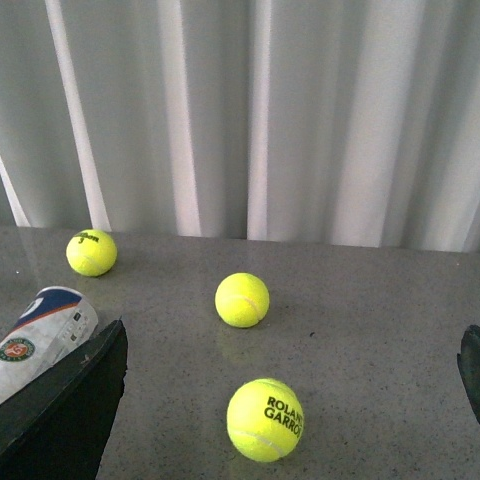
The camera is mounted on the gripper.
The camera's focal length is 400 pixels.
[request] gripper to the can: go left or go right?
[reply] Left
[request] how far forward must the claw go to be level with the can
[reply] 195 mm
